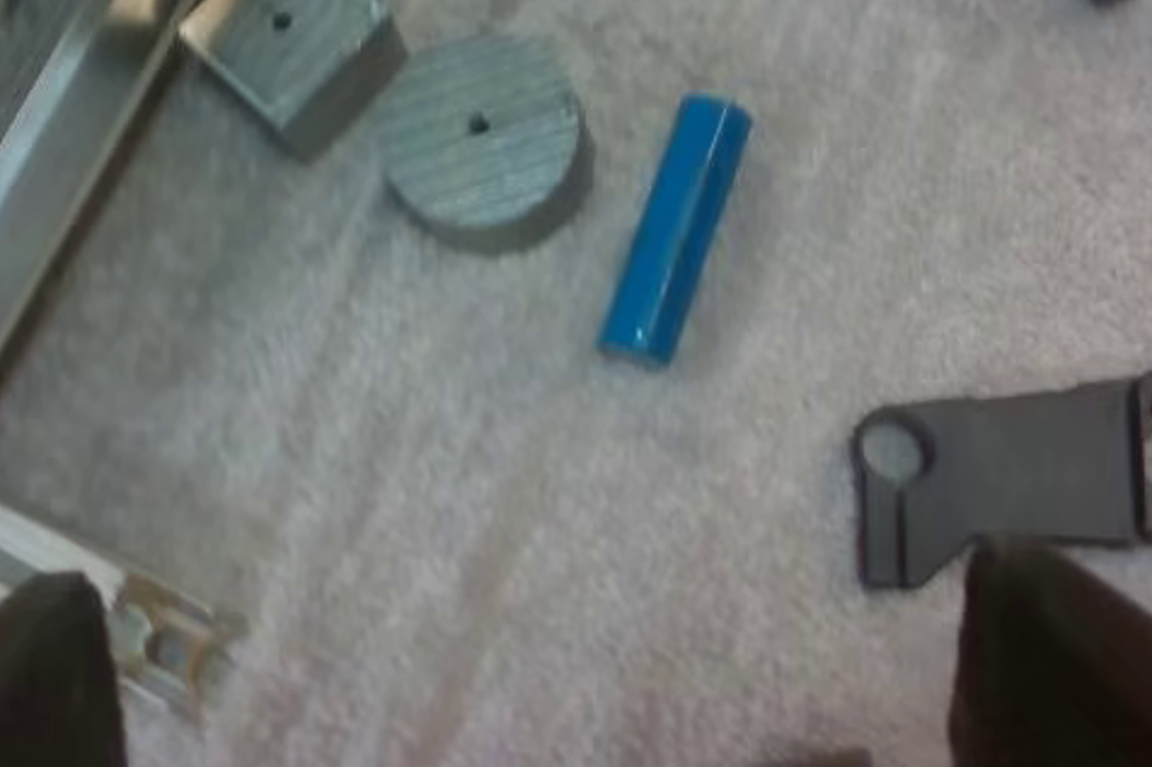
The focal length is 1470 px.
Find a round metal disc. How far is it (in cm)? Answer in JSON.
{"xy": [482, 136], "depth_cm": 35.2}
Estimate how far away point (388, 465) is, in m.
0.36
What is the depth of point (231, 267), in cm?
38.5
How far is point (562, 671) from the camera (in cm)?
34.0
